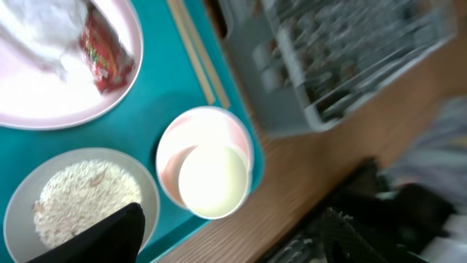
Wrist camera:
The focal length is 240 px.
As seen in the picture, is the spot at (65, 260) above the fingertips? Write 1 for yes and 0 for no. 0.
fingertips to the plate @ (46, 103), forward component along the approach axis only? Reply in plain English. Approximately 0.152 m.
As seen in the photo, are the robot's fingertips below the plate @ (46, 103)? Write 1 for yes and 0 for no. 1.
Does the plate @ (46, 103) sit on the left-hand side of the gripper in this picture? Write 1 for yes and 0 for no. 1
